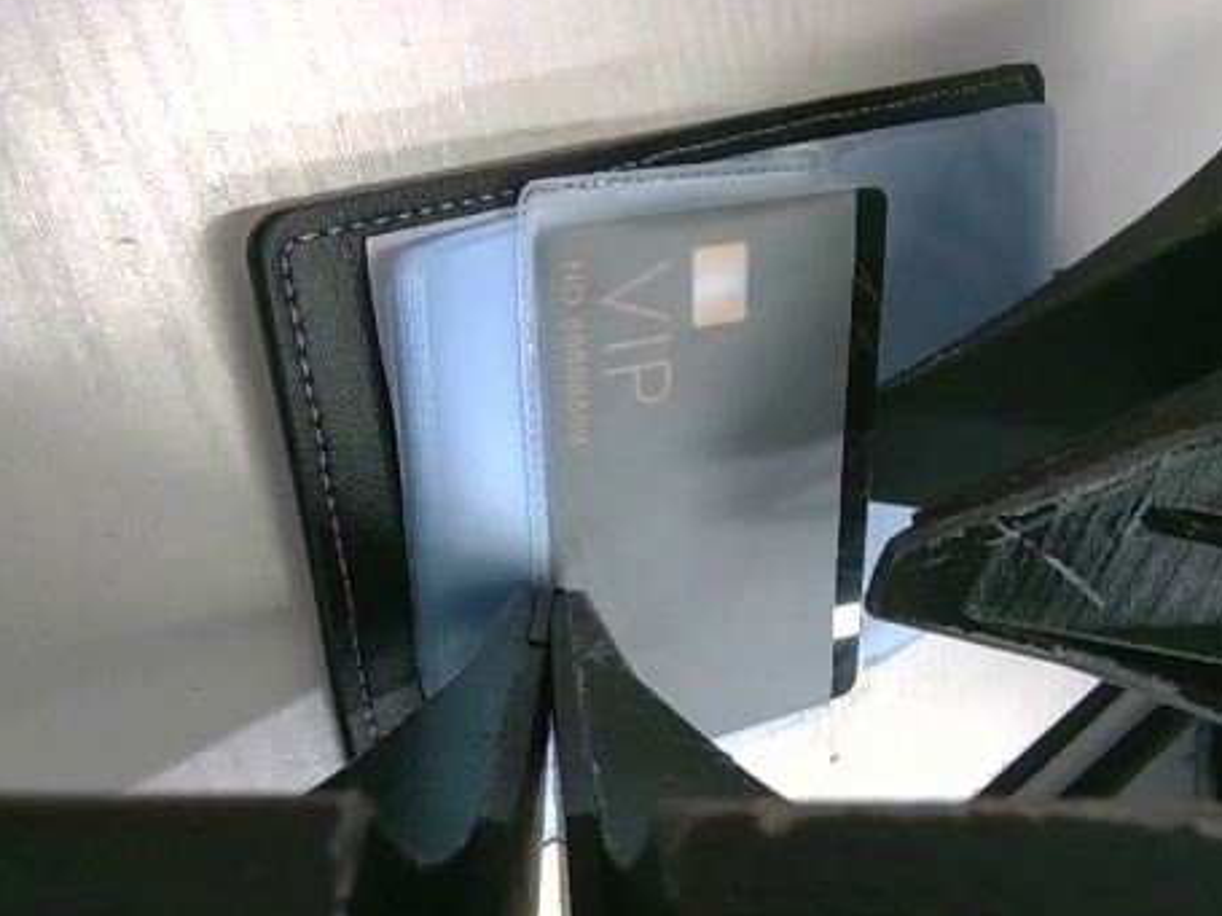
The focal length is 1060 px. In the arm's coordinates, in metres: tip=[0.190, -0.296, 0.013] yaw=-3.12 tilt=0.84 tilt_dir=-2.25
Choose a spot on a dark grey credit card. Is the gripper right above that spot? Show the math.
Dark grey credit card: pixel (696, 323)
Where the gripper would land: (523, 599)
Gap right in the picture ≈ 0.020 m
Gap up in the picture ≈ 0.040 m
Picture right, in the arm's axes = (cos(yaw), sin(yaw)) = (cos(-3.12), sin(-3.12)) = (-1.000, -0.022)
Picture up, in the arm's axes = (-sin(yaw), cos(yaw)) = (0.022, -1.000)
Move = gap right × picture right + gap up × picture up = 0.020 × (-1.000, -0.022) + 0.040 × (0.022, -1.000) = (-0.019, -0.040) m
New position = tip + move = (0.190, -0.296) + (-0.019, -0.040) = (0.171, -0.336) m
Distance to move = √((-0.019)² + (-0.040)²) = 0.044 m
Lined up (within 0.02 m)? 0.044 ≥ 0.02, so no
